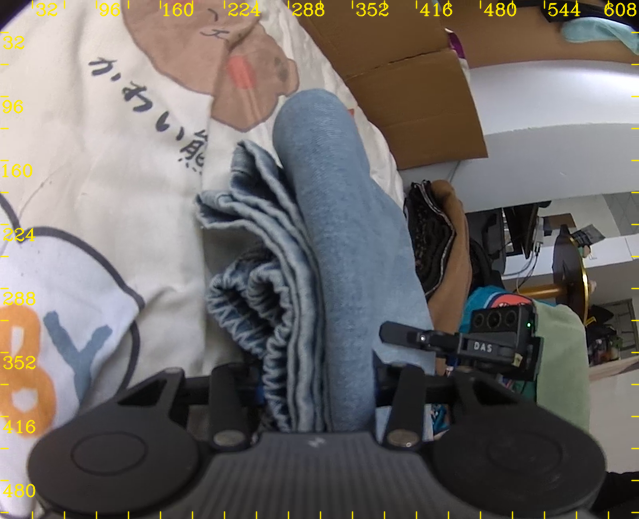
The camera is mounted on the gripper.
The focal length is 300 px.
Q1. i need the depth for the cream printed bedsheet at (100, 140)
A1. 9.6 centimeters

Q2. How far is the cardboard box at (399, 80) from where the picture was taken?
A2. 41.1 centimeters

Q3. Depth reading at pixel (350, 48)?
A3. 38.1 centimeters

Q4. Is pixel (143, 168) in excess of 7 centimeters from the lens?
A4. Yes

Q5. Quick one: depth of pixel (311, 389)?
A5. 10.9 centimeters

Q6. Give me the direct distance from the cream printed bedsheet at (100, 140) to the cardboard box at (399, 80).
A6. 48.6 centimeters

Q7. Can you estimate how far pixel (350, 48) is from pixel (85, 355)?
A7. 53.3 centimeters

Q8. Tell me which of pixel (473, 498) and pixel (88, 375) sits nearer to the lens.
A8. Pixel (473, 498)

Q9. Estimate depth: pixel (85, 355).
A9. 8.3 centimeters

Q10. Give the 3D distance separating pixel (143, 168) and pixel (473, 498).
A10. 16.8 centimeters

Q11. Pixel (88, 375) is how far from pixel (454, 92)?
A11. 57.9 centimeters

